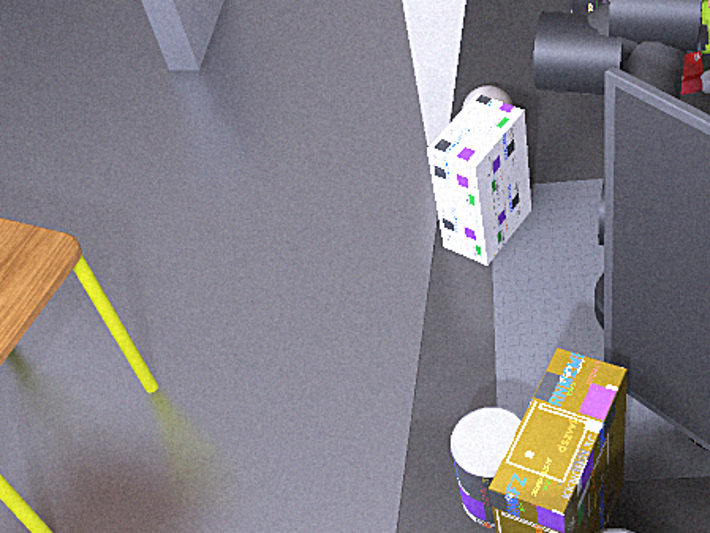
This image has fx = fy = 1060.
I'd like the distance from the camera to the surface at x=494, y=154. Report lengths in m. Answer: 1.14
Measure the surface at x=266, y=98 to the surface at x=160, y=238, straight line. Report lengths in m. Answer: 0.52
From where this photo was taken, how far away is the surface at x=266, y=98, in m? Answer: 2.91
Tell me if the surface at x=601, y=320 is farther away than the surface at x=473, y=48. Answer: no
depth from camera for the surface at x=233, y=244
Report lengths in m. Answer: 2.58
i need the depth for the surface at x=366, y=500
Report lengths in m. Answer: 2.06
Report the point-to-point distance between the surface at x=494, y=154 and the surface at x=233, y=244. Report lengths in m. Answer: 1.50
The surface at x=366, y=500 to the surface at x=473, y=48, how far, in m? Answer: 0.96
